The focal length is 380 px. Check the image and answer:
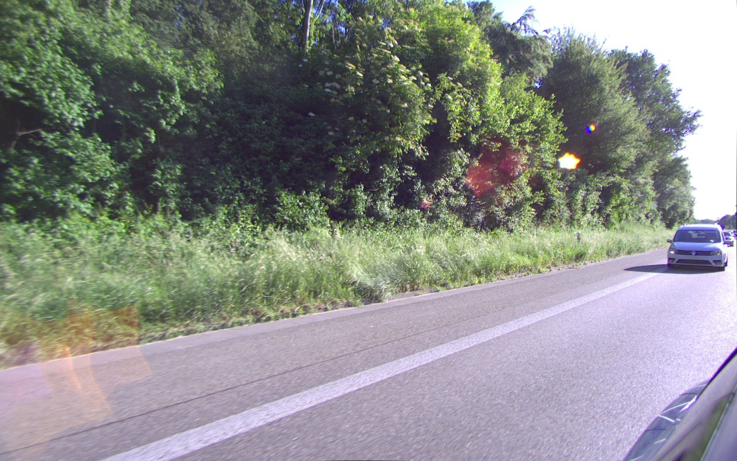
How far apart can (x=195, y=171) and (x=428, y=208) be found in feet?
30.6

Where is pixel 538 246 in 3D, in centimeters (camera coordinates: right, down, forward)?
(678, 74, 1479)

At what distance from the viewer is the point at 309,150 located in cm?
1166

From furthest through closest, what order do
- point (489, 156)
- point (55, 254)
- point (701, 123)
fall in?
1. point (701, 123)
2. point (489, 156)
3. point (55, 254)

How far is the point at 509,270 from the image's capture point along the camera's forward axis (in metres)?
12.5

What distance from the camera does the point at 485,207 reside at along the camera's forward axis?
19213mm

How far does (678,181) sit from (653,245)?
50.1 m

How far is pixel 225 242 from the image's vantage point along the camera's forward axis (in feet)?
29.0

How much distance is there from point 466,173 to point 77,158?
50.3ft

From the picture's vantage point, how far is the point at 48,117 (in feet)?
25.6

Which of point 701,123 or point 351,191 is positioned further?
point 701,123

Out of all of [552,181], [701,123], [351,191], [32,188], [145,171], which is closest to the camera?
[32,188]

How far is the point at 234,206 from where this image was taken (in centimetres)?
1044

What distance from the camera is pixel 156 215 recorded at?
27.8ft

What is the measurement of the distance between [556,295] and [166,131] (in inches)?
392

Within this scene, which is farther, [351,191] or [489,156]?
[489,156]

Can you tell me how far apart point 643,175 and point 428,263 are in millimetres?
55144

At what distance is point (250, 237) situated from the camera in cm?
982

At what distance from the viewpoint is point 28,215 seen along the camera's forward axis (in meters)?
7.87

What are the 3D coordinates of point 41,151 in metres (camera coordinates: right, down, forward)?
(-6.76, -1.51, 7.99)

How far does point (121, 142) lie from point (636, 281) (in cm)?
1408

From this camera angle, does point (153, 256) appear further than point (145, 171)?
No

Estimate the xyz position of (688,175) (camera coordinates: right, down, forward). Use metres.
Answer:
(60.14, -9.05, 70.63)
